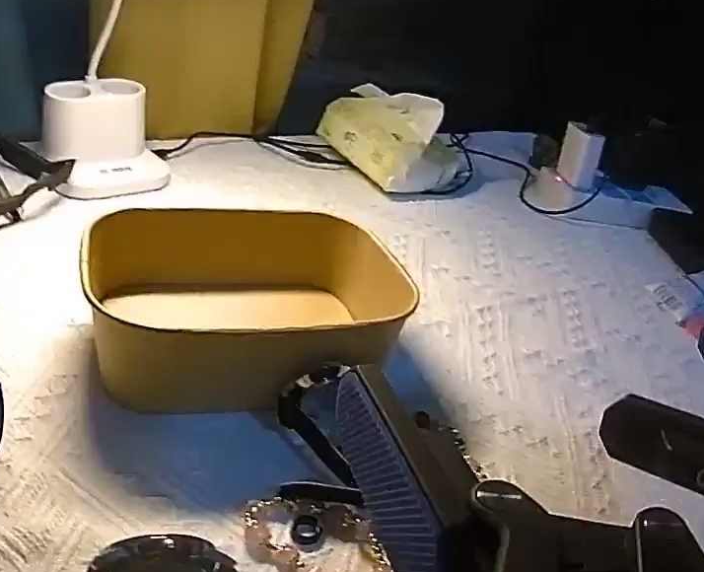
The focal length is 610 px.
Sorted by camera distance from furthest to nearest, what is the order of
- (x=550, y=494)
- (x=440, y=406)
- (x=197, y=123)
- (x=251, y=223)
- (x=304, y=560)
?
(x=197, y=123)
(x=251, y=223)
(x=440, y=406)
(x=550, y=494)
(x=304, y=560)

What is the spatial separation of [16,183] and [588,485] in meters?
0.459

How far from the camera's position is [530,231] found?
1.810 feet

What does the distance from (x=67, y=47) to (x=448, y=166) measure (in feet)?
1.244

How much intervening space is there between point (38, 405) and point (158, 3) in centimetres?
39.4

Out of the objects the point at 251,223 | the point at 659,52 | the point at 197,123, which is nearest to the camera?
the point at 251,223

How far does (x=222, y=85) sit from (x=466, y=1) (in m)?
0.379

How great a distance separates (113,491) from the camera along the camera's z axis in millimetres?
226

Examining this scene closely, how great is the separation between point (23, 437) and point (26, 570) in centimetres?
7.1

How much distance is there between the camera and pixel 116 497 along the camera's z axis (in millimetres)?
225

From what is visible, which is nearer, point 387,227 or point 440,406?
point 440,406

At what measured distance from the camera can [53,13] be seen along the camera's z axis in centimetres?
46.2

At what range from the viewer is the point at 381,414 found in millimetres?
105

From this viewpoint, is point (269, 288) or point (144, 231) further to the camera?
point (269, 288)

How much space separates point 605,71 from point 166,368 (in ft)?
3.068

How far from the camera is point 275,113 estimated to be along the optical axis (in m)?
0.640

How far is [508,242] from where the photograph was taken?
52.0 centimetres

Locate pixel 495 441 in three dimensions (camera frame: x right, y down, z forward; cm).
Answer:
(7.9, 8.2, 31.1)

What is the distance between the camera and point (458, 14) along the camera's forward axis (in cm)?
74.1

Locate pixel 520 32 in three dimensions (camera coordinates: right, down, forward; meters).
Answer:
(0.263, -0.349, 0.807)

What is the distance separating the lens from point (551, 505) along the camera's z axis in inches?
10.95

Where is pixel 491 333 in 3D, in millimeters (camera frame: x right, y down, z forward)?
(93, 32, 395)

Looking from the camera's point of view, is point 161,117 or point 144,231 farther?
point 161,117
